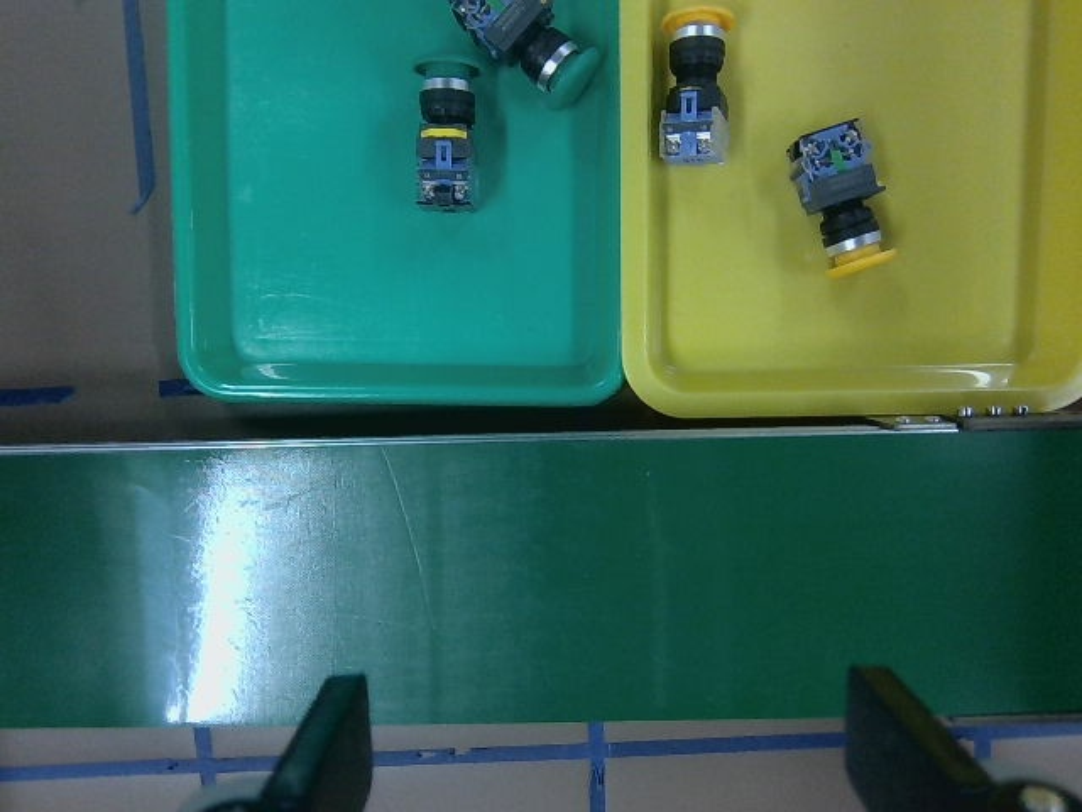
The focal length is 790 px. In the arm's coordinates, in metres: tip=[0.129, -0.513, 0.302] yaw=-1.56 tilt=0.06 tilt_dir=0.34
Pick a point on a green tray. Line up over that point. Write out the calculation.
Green tray: at (325, 291)
Going straight down, the gripper lands at: (580, 498)
Offset right in the picture ≈ -0.143 m
Offset up in the picture ≈ 0.113 m
Picture right, in the arm's axes = (cos(yaw), sin(yaw)) = (cos(-1.56), sin(-1.56)) = (0.011, -1.000)
Picture up, in the arm's axes = (-sin(yaw), cos(yaw)) = (1.000, 0.011)
Move = offset right · picture right + offset up · picture up = -0.143 · (0.011, -1.000) + 0.113 · (1.000, 0.011) = (0.111, 0.144) m
Target = tip + move = (0.129, -0.513) + (0.111, 0.144) = (0.240, -0.369) m
Length of the move = √(0.111² + 0.144²) = 0.182 m
Lined up to begin with (within 0.02 m)? 0.182 ≥ 0.02, so no
